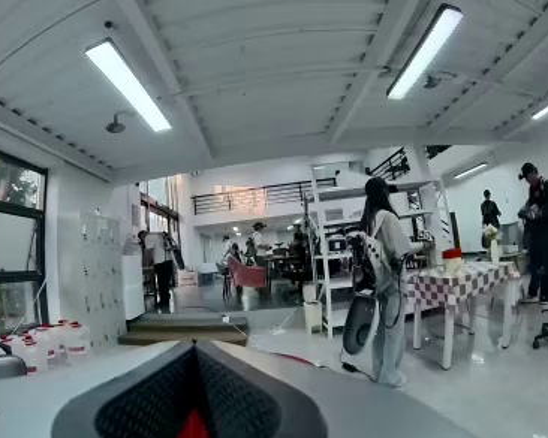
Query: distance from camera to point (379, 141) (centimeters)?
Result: The camera is 365.8 centimeters from point (379, 141).
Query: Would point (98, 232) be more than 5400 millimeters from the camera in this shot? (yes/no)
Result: no
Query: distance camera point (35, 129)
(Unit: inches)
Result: It's roughly 62.0 inches from the lens.
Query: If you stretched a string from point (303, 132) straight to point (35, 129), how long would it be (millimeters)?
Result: That's roughly 3623 millimeters.
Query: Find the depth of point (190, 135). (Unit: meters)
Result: Looks like 2.892 meters.
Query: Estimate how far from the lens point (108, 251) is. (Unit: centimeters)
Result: 243.4 centimeters.
